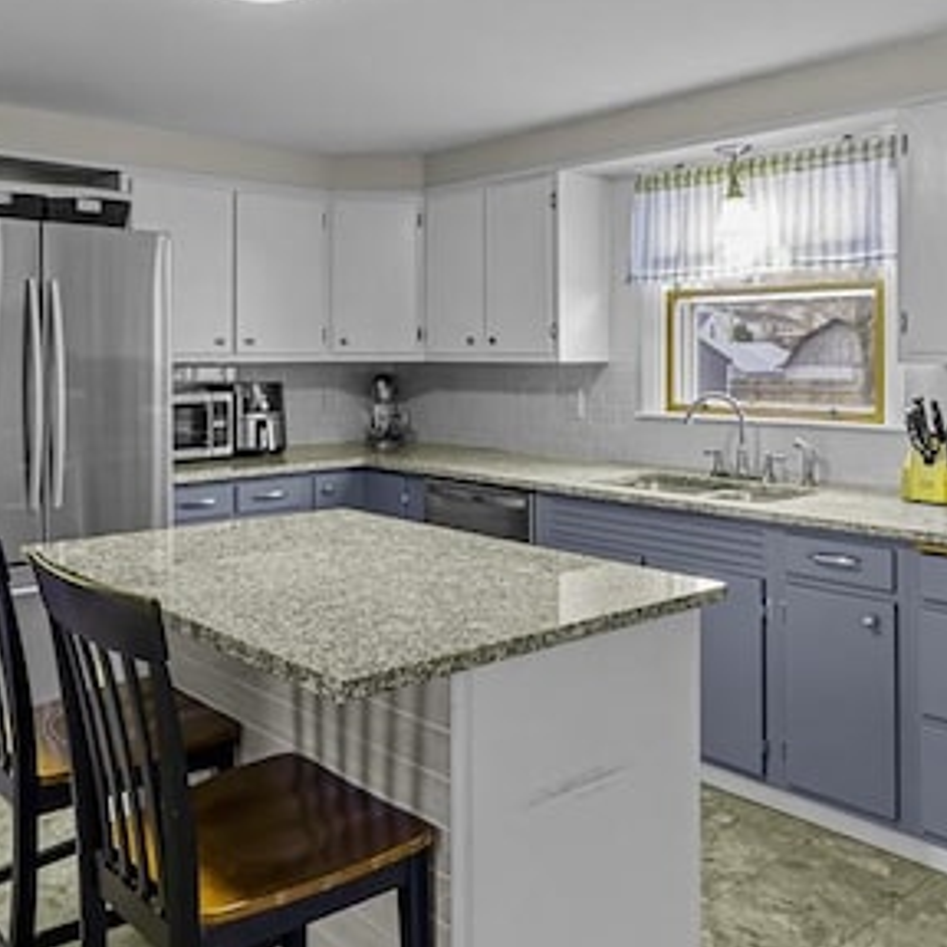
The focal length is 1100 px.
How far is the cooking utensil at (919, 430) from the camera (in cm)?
345.8
